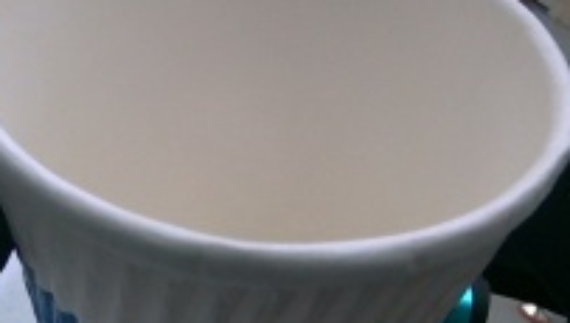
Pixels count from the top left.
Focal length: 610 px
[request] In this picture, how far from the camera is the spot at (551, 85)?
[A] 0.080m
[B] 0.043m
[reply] A
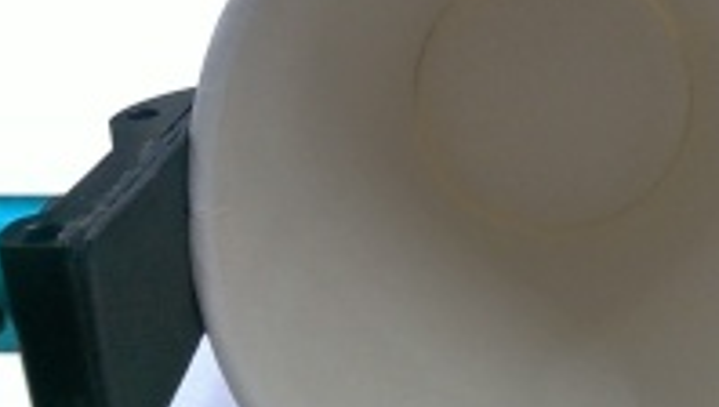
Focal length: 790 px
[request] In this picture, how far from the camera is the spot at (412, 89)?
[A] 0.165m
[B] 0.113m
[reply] B
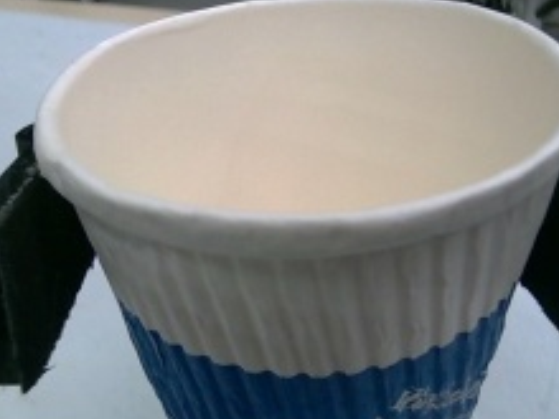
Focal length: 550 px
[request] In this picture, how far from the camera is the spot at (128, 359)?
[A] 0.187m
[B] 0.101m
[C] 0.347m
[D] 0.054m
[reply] A
